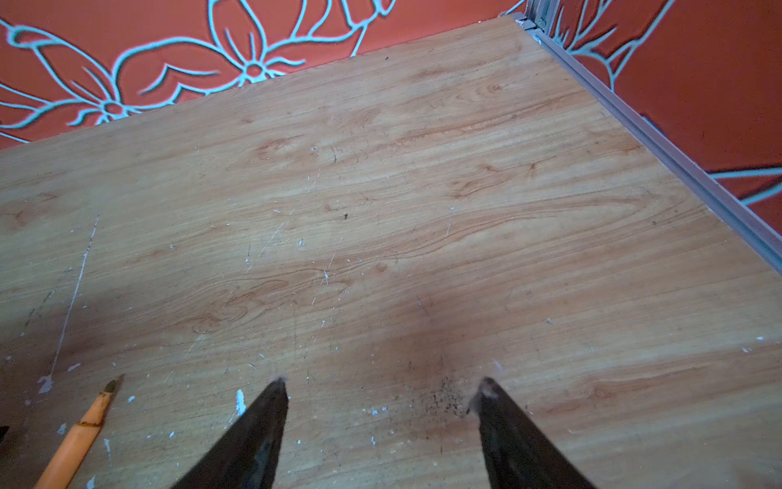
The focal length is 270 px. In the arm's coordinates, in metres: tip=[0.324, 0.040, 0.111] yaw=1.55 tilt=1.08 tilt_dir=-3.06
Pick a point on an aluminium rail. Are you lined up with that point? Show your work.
Aluminium rail: at (660, 140)
Where the gripper would land if it went straight down: (405, 412)
Error right in the picture: about 0.297 m
Error up in the picture: about 0.245 m
Picture right, in the arm's axes = (cos(yaw), sin(yaw)) = (cos(1.55), sin(1.55)) = (0.021, 1.000)
Picture up, in the arm's axes = (-sin(yaw), cos(yaw)) = (-1.000, 0.021)
Move = error right * picture right + error up * picture up = 0.297 * (0.021, 1.000) + 0.245 * (-1.000, 0.021) = (-0.239, 0.302) m
Goal = tip + move = (0.324, 0.040) + (-0.239, 0.302) = (0.085, 0.342) m
Distance to move = sqrt((-0.239)^2 + 0.302^2) = 0.385 m
Lined up (within 0.02 m)? 0.385 >= 0.02, so no
